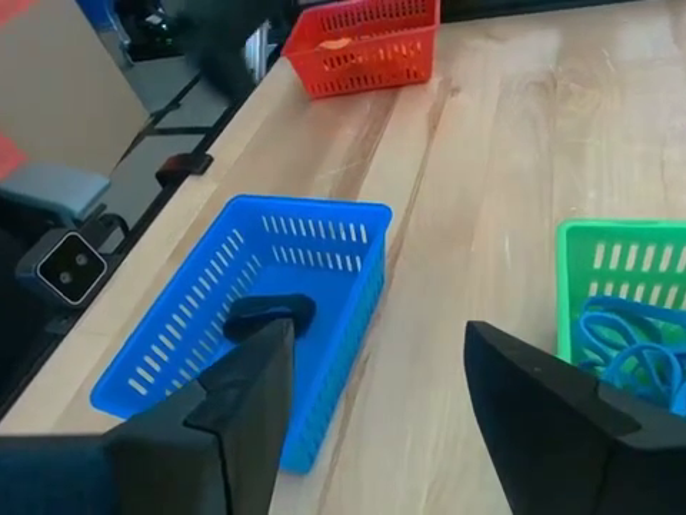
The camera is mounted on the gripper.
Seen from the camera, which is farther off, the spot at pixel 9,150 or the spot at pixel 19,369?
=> The spot at pixel 9,150.
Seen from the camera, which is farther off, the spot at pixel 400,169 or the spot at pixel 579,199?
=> The spot at pixel 400,169.
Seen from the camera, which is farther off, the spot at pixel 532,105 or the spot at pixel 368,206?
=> The spot at pixel 532,105.
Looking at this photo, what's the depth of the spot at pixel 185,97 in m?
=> 2.586 metres.
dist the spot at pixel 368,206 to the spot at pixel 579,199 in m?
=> 0.149 metres.
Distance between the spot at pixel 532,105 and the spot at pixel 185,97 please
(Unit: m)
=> 2.554 metres.
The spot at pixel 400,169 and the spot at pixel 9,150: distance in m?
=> 1.869 metres.
